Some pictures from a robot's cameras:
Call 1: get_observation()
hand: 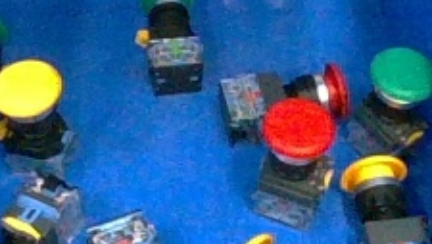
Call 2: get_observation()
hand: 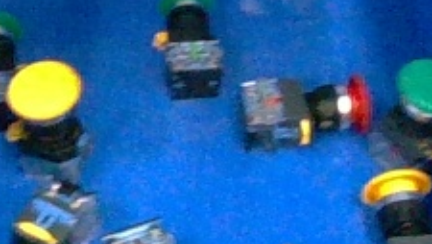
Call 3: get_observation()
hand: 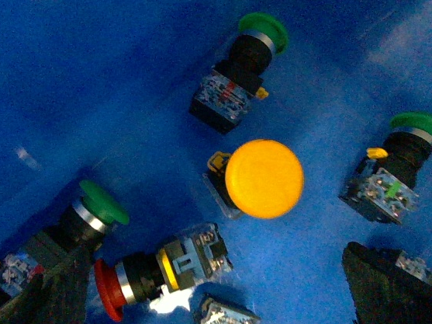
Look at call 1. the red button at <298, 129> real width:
0.04 m
